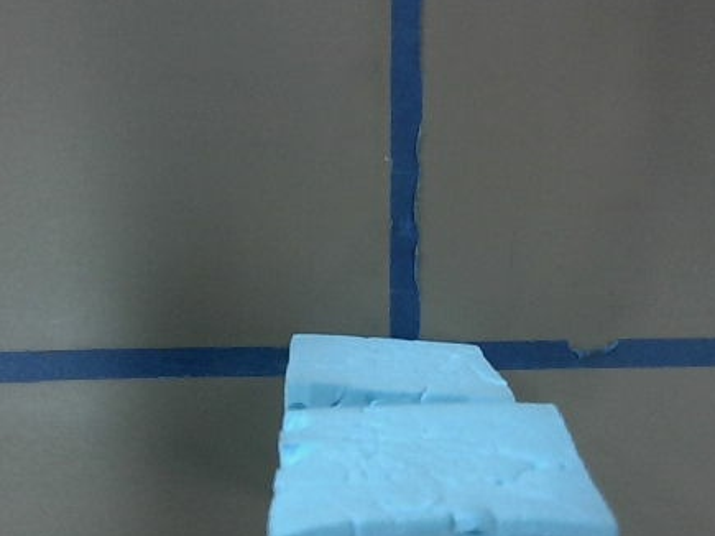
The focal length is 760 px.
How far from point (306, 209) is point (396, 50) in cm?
5.6

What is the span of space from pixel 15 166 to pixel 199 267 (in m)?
0.063

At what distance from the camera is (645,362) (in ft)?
0.816

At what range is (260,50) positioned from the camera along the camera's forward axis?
0.233 meters

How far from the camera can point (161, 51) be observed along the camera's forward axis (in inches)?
9.15

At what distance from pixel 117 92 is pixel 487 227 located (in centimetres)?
12.1

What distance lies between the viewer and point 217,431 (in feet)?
0.815

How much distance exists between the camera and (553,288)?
0.803 feet

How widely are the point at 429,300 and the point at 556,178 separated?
5.5 cm

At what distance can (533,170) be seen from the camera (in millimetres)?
239

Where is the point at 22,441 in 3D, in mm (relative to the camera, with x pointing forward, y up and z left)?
(247, -57, 109)

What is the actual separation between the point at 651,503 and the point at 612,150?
12.1 cm

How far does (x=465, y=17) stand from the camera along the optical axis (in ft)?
0.764

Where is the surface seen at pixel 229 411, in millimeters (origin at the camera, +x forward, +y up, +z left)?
(248, -47, 42)

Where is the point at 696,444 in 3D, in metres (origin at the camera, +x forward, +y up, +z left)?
(0.253, -0.060, -0.115)

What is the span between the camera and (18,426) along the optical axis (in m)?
0.247

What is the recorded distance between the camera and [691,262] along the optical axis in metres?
0.245

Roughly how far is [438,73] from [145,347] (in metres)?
0.126
